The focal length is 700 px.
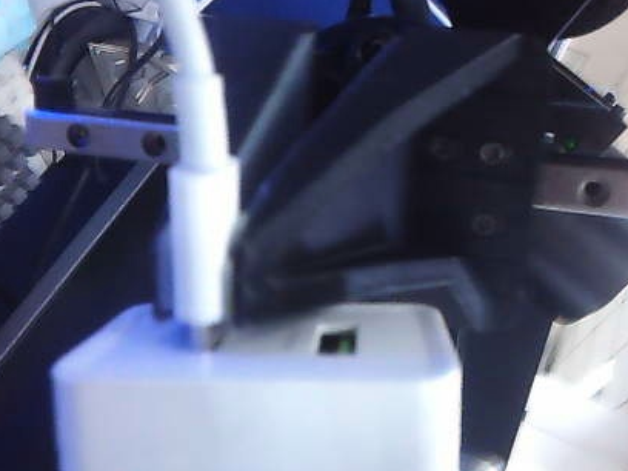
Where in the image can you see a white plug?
(202,240)

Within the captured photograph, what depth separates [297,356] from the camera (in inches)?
2.91

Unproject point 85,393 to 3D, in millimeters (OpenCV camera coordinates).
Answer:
(-23, 16, 73)

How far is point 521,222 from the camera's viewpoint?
0.151m

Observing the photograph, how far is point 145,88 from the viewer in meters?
0.740

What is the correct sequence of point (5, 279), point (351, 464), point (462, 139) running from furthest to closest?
point (5, 279) > point (462, 139) > point (351, 464)

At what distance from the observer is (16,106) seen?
0.600 metres

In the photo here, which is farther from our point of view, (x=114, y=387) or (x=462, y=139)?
(x=462, y=139)

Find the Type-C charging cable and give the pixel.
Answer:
[196, 51]

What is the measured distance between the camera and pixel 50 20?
62.5 cm

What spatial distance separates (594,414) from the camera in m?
2.583

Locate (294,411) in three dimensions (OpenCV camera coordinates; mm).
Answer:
(-2, 18, 71)

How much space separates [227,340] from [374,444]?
2.1cm

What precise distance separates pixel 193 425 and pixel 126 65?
2.312 ft

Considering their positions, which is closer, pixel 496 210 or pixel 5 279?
pixel 496 210

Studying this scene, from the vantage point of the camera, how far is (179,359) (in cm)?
7.5

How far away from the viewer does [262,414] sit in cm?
7.2

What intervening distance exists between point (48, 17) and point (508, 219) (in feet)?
1.892
